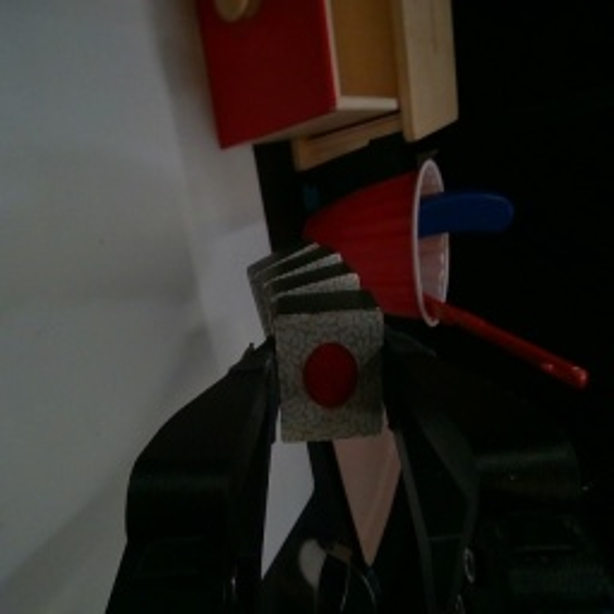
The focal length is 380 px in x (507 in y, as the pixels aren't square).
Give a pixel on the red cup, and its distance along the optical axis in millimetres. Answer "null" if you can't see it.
(396, 241), 276 mm

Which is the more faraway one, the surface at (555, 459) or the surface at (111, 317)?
surface at (111, 317)

